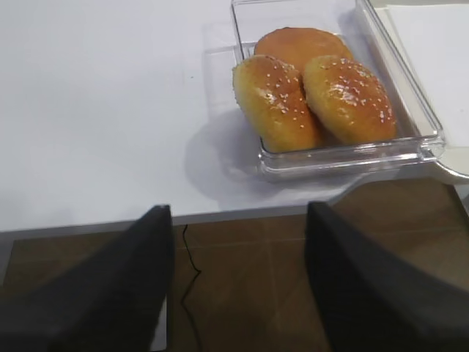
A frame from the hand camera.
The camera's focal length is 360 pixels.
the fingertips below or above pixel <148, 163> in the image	below
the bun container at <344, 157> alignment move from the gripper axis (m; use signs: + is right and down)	[0.080, 0.023]
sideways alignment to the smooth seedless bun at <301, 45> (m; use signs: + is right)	0.062
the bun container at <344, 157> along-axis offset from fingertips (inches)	5.5
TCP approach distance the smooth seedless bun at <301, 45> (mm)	243
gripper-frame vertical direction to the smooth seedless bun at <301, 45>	up
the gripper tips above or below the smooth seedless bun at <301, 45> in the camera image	below
